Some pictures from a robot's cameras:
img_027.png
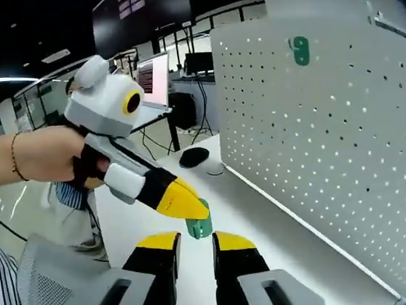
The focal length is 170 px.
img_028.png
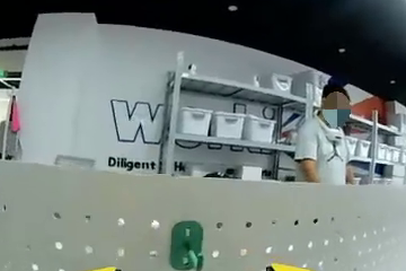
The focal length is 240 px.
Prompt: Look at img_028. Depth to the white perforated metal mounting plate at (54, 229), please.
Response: Depth: 160 millimetres.

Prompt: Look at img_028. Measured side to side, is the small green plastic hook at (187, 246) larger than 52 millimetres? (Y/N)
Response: N

